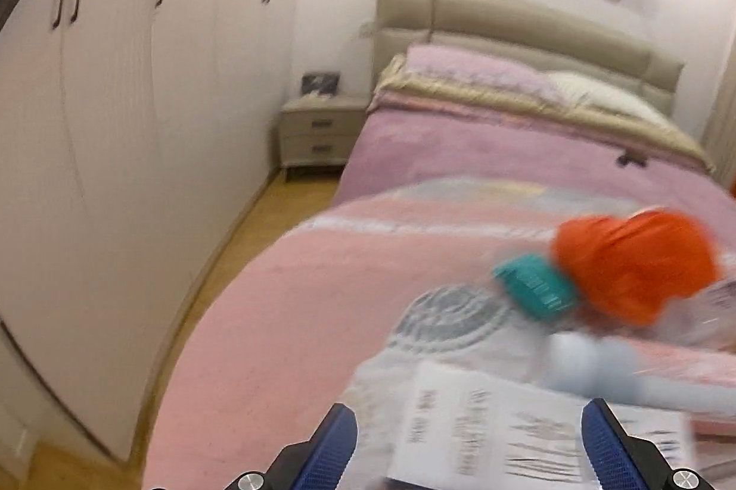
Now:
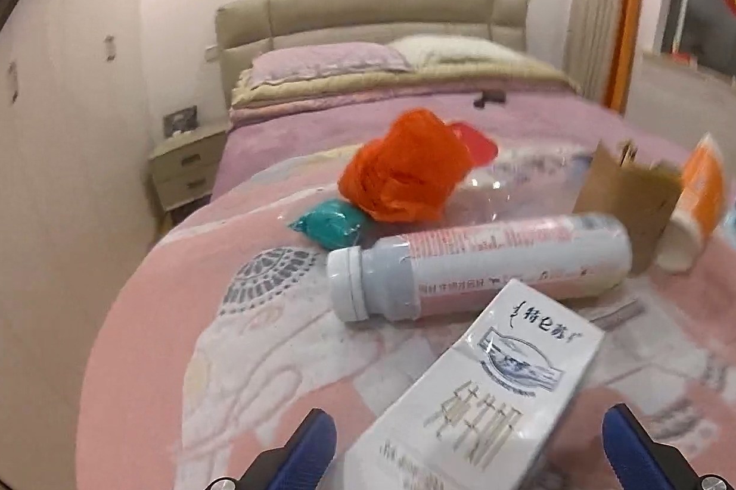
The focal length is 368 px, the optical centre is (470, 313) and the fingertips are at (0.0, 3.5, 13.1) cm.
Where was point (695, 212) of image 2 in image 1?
out of view
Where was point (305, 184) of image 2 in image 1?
[484, 218]
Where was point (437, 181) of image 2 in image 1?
[668, 291]
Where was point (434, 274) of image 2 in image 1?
[662, 396]
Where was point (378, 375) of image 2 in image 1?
[569, 470]
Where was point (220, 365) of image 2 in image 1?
[386, 411]
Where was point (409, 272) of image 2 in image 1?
[638, 386]
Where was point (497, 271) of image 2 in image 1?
[706, 406]
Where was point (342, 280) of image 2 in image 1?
[572, 374]
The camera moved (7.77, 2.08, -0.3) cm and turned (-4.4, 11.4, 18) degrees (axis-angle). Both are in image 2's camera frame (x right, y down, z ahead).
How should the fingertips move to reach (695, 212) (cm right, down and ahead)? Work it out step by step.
Same point in image 1: out of view, so can't triangulate
Estimated depth ≈ 22.1 cm
Right of the camera ≈ 16.1 cm
Down from the camera ≈ -7.3 cm
Offset = (right, down, depth) - fingertips = (16.1, -7.3, 22.1) - (0.0, 3.5, 13.1) = (16.1, -10.8, 9.0) cm
Would the fingertips close on that exact spot? no
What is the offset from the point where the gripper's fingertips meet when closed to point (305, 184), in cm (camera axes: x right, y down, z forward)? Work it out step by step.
Same point in image 1: (484, 218)
Lens distortion: too large to triangulate
Estimated depth ≈ 28.8 cm
Right of the camera ≈ -14.6 cm
Down from the camera ≈ -11.4 cm
Offset = (right, down, depth) - fingertips = (-14.6, -11.4, 28.8) - (0.0, 3.5, 13.1) = (-14.6, -14.9, 15.7) cm
Would the fingertips close on that exact spot? no
